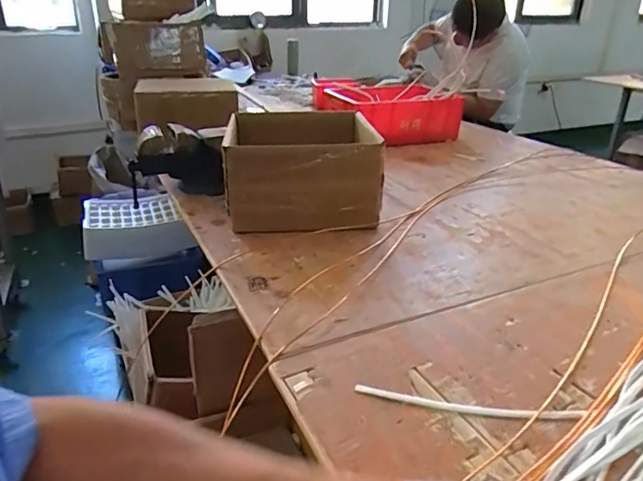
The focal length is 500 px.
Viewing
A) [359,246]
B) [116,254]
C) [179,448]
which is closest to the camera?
[179,448]

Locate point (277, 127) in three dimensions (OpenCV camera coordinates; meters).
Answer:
(-0.107, -0.277, 1.227)

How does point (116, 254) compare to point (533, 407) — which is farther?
point (116, 254)

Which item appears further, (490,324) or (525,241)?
(525,241)

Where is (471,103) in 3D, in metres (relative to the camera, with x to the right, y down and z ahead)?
(0.661, -0.601, 2.217)

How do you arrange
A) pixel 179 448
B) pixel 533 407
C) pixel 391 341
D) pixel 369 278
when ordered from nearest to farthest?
pixel 179 448 < pixel 533 407 < pixel 391 341 < pixel 369 278

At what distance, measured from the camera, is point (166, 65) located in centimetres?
168.2

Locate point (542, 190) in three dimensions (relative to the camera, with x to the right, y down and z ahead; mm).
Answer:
(561, -128, 1283)

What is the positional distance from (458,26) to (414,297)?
1691mm

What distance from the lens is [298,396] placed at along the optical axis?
0.610m

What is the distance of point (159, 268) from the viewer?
177.1 cm

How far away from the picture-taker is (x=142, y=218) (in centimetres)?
191.1

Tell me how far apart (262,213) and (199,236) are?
0.144m

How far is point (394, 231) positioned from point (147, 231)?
1.065 metres

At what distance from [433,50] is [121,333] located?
2088mm

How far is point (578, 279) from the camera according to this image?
884 millimetres

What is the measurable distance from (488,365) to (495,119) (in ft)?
6.441

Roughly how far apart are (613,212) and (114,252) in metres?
1.507

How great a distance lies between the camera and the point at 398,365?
0.651 meters

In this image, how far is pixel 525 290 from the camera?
2.793 feet

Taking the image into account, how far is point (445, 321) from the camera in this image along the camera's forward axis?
0.752 metres

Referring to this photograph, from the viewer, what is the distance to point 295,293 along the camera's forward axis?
0.789 metres
